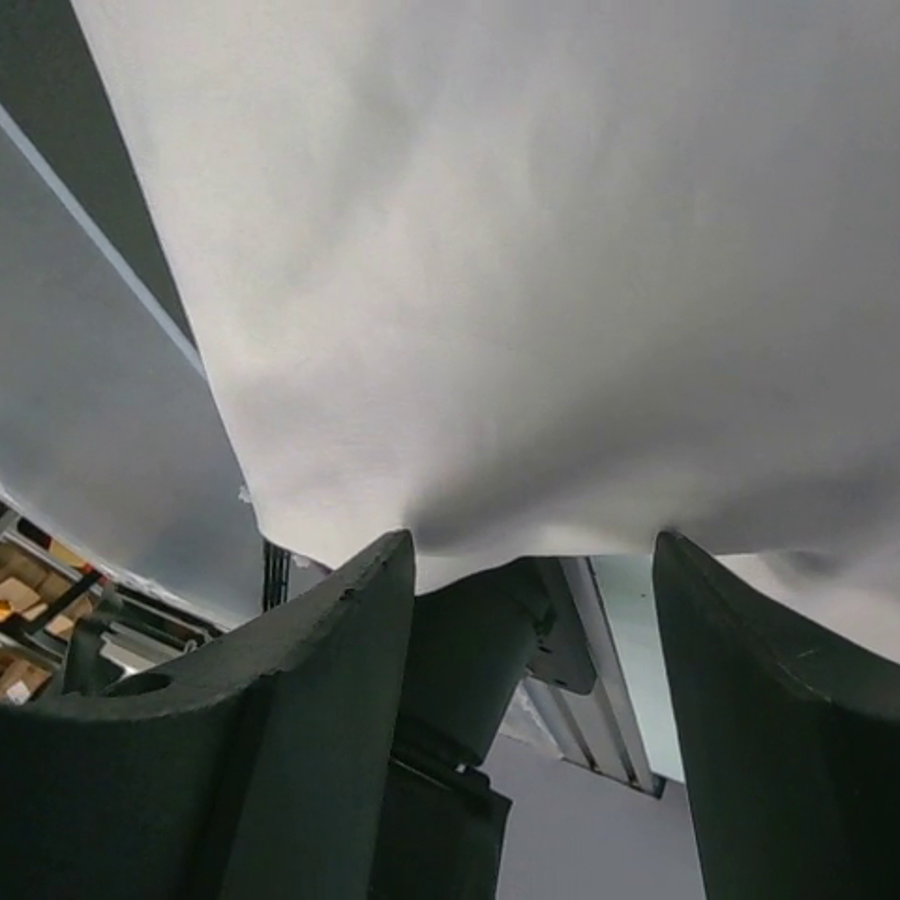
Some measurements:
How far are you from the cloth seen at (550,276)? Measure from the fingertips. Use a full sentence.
Measured at the fingertips, my distance to the cloth is 55 millimeters.
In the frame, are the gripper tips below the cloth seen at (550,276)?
Yes.
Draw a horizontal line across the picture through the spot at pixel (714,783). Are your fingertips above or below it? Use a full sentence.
The fingertips appear above the spot at pixel (714,783) in the picture.
